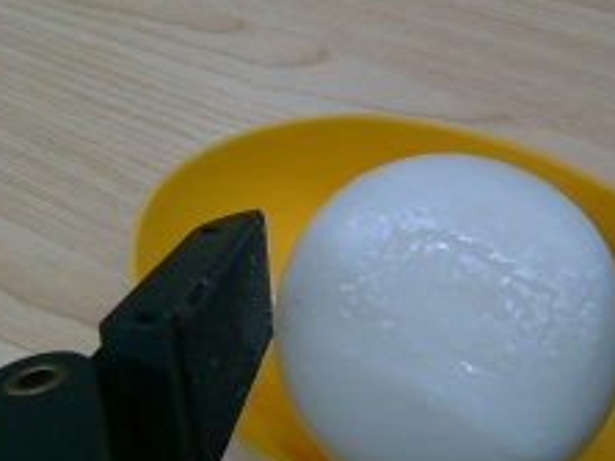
Operator: Tell me which of the yellow bowl located at column 230, row 194 and the white ball located at column 453, row 324 sits nearer to the lens.
Robot: the white ball
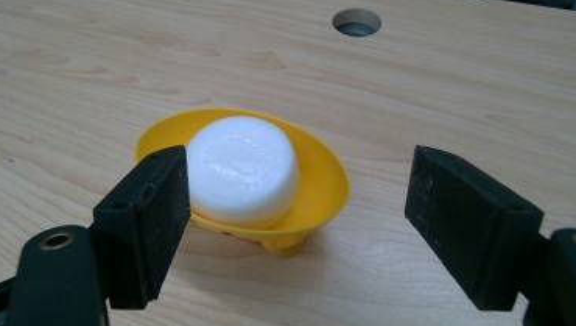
Operator: Tell me which of pixel column 285, row 49 and pixel column 262, row 172 sits nearer to the lens.
Robot: pixel column 262, row 172
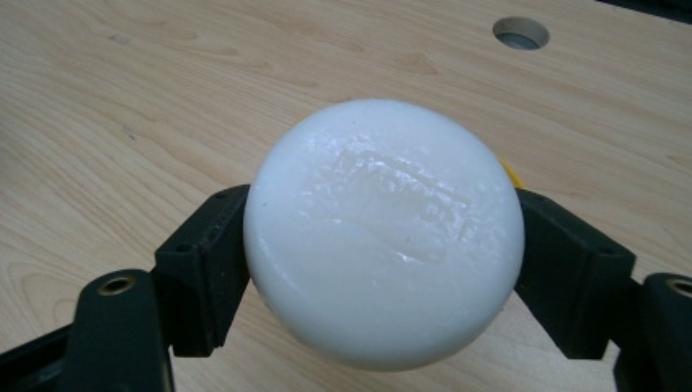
Operator: Tell me which of pixel column 165, row 263 and pixel column 622, row 236 sits nearer to the lens.
Robot: pixel column 165, row 263
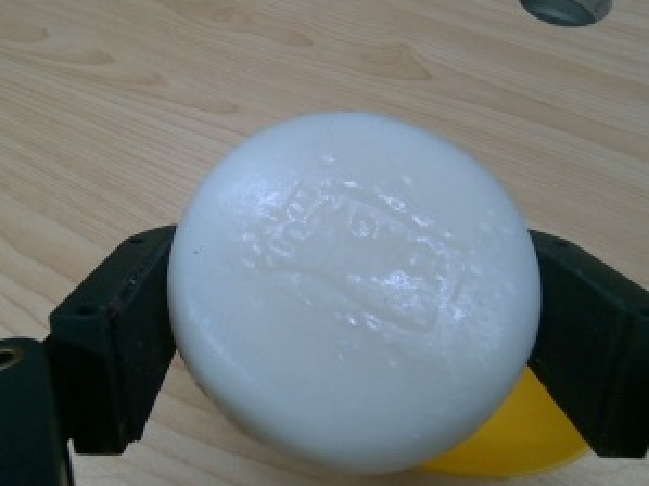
Operator: Tell me which of the white soap bar located at column 354, row 291 and pixel column 55, row 272 sits nearer to the lens.
Robot: the white soap bar located at column 354, row 291
